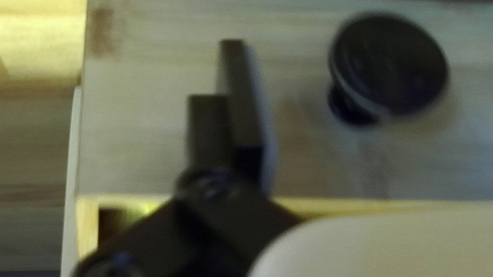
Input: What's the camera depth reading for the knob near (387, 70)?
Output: About 16.3 cm
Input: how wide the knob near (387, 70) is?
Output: About 3.1 cm
